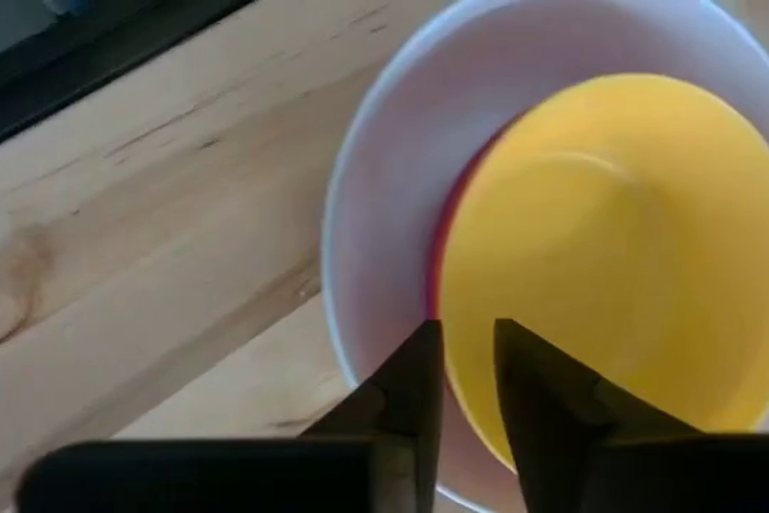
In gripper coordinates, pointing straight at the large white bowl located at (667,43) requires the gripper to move up.
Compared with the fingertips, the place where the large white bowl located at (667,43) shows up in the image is higher.
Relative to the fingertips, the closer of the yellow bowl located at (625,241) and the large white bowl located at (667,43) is the yellow bowl.
